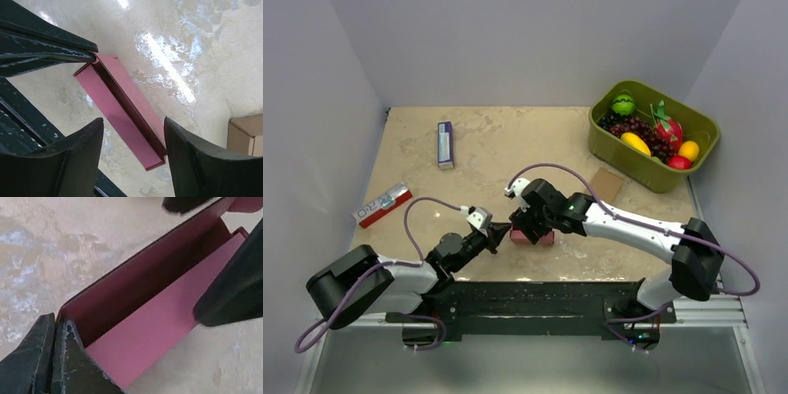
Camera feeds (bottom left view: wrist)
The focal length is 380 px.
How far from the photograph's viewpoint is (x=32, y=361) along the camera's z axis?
97 millimetres

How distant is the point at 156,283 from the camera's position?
0.632 ft

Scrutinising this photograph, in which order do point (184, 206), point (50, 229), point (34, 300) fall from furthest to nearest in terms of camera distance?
point (50, 229)
point (34, 300)
point (184, 206)

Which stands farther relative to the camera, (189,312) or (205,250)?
(205,250)

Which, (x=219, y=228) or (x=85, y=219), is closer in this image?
(x=219, y=228)

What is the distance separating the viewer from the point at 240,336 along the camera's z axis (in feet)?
0.986

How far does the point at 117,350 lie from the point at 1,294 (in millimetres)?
123

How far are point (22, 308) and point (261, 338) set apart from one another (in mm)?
181

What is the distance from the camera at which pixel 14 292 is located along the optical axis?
0.254 metres

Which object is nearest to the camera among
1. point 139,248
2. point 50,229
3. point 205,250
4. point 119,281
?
point 119,281

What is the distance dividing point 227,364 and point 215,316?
0.465ft

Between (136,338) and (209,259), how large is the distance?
2.29 inches

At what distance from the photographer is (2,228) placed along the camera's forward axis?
27.9cm

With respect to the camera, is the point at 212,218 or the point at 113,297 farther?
the point at 212,218

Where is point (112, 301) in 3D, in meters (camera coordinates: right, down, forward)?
(-0.009, 0.003, 0.168)

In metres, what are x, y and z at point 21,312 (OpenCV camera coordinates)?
(-0.073, 0.011, 0.248)

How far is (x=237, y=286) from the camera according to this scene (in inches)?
5.10

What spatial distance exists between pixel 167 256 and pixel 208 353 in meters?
0.119

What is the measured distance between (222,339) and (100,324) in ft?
0.487

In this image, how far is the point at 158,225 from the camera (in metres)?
0.337

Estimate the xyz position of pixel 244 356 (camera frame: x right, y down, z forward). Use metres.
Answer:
(0.080, 0.043, 0.292)

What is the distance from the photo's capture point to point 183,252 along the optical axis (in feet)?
0.648

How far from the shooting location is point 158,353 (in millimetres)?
167
